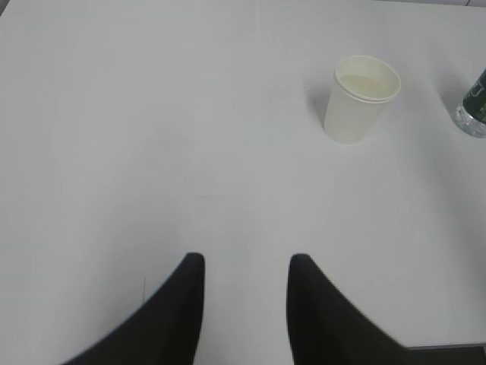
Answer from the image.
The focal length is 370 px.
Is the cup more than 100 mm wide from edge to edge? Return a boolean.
false
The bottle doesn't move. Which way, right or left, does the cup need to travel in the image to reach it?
right
